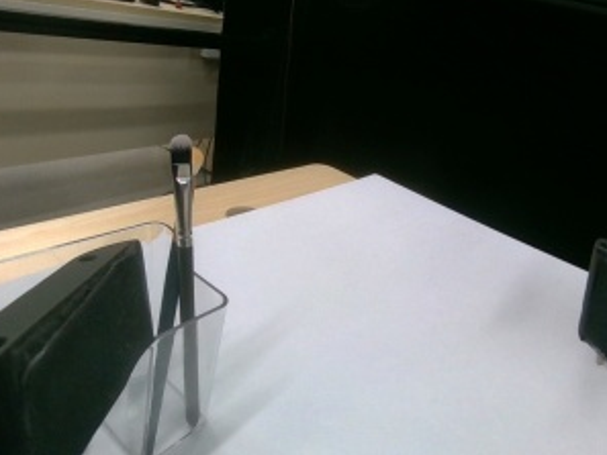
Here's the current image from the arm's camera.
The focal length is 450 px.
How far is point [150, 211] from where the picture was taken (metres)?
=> approx. 0.488 metres
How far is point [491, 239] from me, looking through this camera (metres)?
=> approx. 0.559 metres
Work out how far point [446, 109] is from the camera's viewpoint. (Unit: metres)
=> approx. 1.235 metres
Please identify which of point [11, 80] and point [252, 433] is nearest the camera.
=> point [252, 433]
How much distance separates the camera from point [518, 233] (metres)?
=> approx. 1.185 metres
